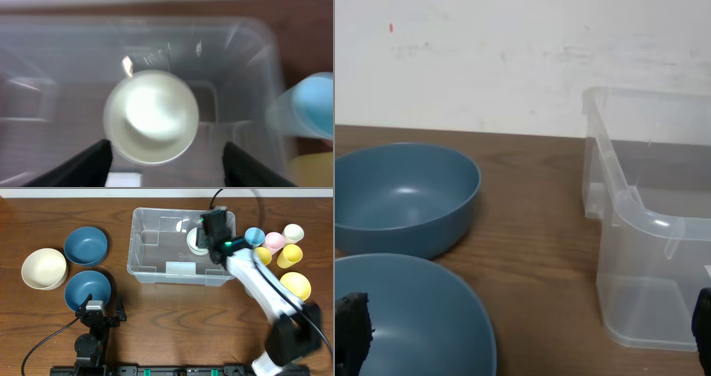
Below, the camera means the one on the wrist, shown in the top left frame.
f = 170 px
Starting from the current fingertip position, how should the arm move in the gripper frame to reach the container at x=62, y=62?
Looks like 14.1 centimeters to the left, 1.4 centimeters up and 15.4 centimeters forward.
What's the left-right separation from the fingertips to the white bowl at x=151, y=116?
About 1.9 centimeters to the left.
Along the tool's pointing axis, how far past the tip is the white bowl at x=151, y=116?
Something like 12.3 centimeters.
